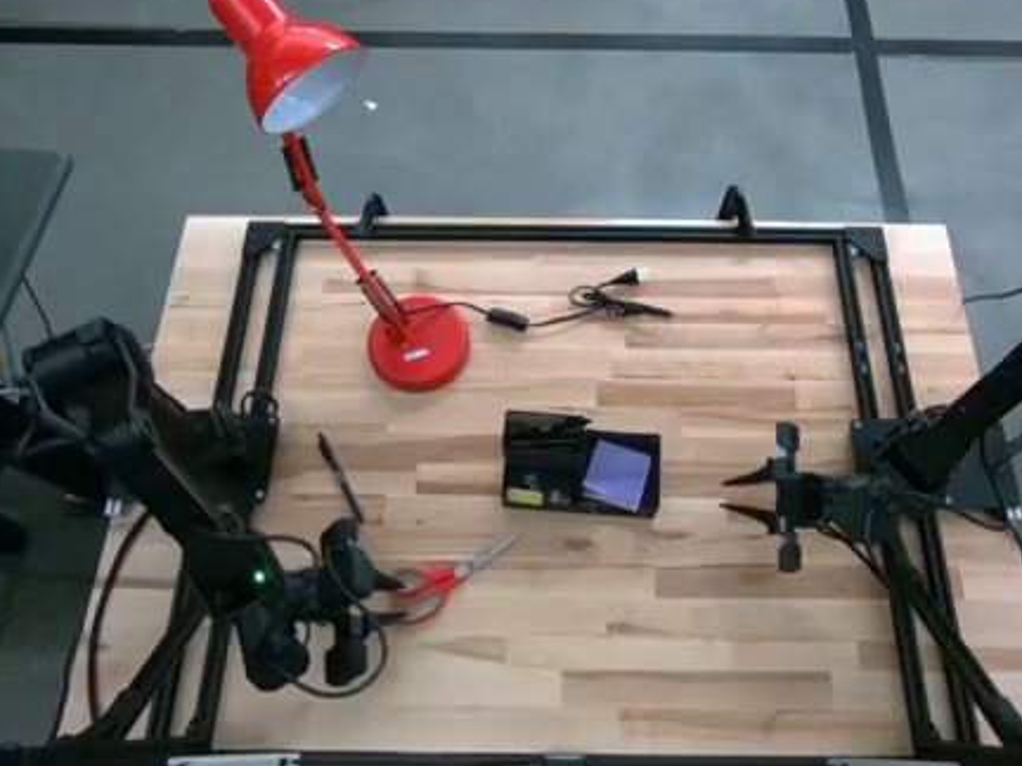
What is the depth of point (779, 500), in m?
0.867
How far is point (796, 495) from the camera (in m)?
0.853
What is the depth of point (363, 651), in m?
0.841
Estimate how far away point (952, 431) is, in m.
0.816
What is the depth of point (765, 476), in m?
0.928
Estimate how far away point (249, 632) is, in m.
0.752
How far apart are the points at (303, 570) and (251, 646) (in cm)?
12.4
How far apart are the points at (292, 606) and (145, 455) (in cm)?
25.4
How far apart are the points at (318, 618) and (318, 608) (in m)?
0.025
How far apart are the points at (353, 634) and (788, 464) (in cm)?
55.7
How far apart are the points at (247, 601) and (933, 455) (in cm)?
75.3
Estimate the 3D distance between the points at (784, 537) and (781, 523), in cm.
1.8
